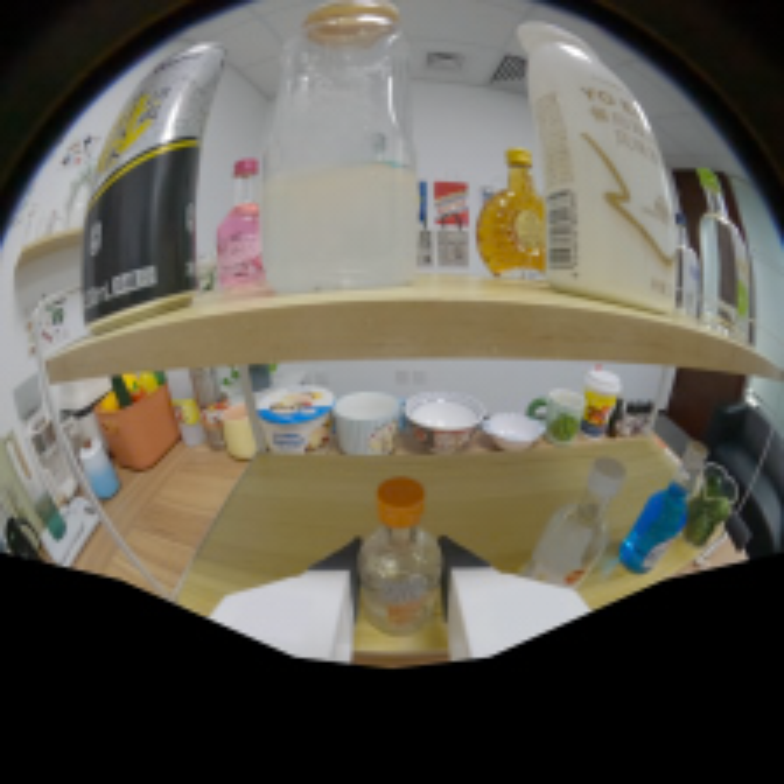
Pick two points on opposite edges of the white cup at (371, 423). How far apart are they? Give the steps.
Actual span: about 10.8 cm
Opposite edges: (334, 423), (397, 423)
Apparent span = 397 - 334 = 63 px
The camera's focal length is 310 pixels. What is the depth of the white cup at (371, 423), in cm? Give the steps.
Depth = focal length * actual span / apparent span = 310 * 10.8 / 63 = 53.1 cm
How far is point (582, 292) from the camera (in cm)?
7.4
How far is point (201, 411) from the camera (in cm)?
53.4
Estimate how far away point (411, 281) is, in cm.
8.0
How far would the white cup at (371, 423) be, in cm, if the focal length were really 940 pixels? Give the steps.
Depth = focal length * actual span / apparent span = 940 * 10.8 / 63 = 161.1 cm
